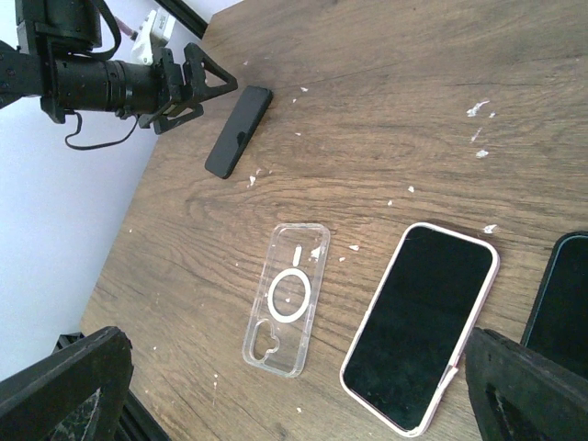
Where should a highlight box go to cover the phone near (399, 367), left or right?
Answer:
Right.
For a narrow frame that holds only half the photo, right or left, which half should go in so the phone is included?
Answer:
Right.
